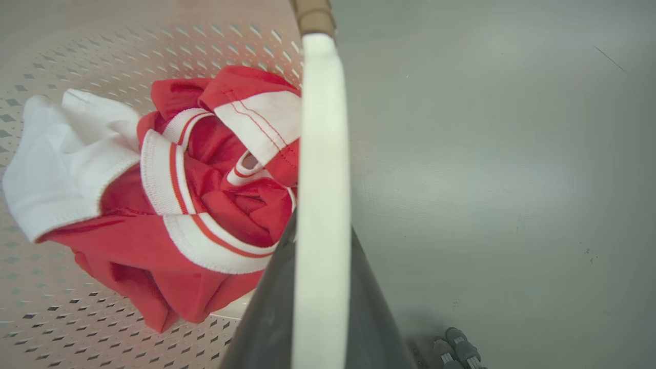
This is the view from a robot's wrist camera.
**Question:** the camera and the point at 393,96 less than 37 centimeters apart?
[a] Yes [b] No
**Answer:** a

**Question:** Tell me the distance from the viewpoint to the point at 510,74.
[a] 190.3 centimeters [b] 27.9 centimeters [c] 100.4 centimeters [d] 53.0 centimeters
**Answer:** b

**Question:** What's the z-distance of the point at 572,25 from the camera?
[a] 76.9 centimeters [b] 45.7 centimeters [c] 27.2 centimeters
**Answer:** c

